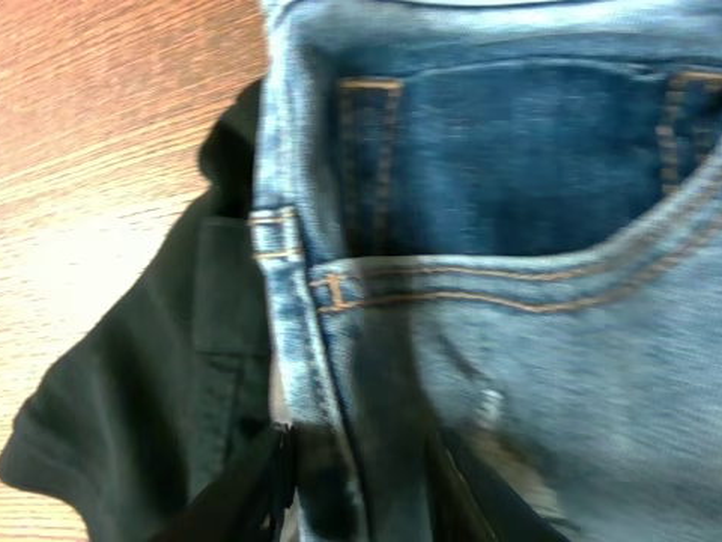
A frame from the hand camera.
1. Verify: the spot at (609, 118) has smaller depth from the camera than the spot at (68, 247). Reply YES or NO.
YES
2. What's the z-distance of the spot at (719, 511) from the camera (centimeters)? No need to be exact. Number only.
8
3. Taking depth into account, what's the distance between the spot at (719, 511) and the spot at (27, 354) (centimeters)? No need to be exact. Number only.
22
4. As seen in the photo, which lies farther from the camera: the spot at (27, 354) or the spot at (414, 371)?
spot at (27, 354)
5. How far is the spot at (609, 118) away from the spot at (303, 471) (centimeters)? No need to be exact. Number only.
9
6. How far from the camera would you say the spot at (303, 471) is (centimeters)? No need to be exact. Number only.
10
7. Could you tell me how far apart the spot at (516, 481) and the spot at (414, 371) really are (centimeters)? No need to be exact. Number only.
3
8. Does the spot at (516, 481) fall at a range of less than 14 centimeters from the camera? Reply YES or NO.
YES
